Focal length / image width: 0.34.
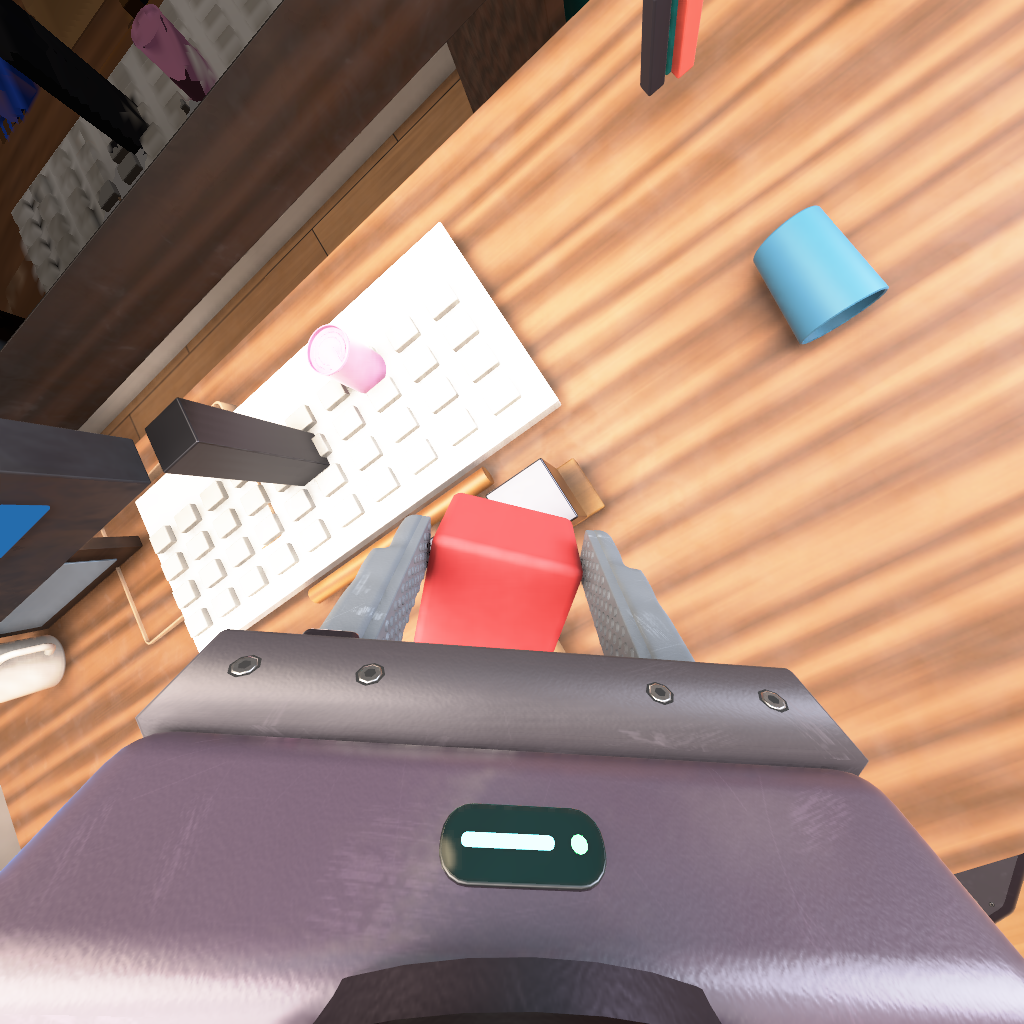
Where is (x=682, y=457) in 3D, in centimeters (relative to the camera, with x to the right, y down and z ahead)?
(17.3, -5.5, 39.5)

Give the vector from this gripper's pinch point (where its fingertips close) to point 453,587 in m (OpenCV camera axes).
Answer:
(-0.021, 0.016, -0.011)

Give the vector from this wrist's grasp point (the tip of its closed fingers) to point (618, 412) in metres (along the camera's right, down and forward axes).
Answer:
(0.115, -0.119, 0.250)

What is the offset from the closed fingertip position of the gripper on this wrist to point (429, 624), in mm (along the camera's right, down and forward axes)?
(-32, 33, -3)

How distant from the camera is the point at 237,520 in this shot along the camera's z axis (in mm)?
525

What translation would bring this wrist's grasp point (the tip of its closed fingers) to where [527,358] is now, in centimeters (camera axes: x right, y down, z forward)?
(1.9, -17.8, 25.6)

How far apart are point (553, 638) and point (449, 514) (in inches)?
2.65

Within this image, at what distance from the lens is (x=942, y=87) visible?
1.115 ft

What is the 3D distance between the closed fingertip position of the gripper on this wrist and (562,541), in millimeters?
24

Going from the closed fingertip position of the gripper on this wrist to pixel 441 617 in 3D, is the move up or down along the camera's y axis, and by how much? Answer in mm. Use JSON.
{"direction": "down", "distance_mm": 30}

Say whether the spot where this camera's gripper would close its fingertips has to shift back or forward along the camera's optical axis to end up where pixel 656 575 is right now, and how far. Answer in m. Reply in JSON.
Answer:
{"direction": "forward", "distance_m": 0.237}

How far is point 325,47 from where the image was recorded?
0.425 meters

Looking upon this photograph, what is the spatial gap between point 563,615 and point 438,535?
0.059m

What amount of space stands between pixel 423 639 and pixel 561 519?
0.082m

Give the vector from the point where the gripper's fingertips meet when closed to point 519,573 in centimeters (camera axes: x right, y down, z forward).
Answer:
(0.5, 1.0, -1.5)

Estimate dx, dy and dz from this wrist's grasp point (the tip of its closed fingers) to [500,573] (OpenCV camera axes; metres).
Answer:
(-0.002, 0.010, -0.014)

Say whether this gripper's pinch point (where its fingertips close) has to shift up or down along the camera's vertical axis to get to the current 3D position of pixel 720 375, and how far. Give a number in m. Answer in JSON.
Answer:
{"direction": "up", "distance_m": 0.149}

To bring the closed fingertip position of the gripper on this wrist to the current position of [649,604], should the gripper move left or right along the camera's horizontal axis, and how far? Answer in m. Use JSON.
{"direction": "right", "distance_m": 0.043}

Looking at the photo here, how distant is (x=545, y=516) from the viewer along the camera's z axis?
0.186m

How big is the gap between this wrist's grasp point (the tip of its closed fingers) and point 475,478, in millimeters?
277
